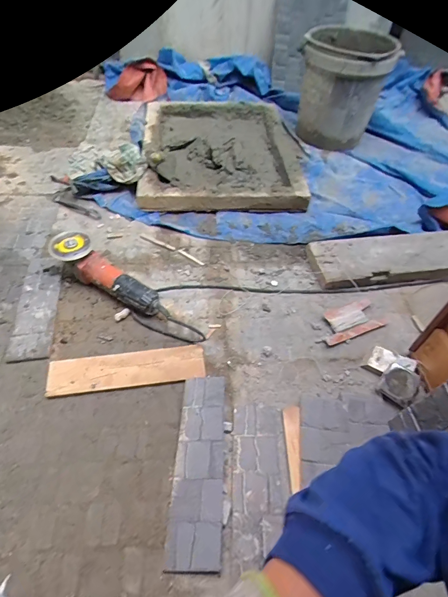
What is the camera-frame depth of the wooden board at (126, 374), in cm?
71.0
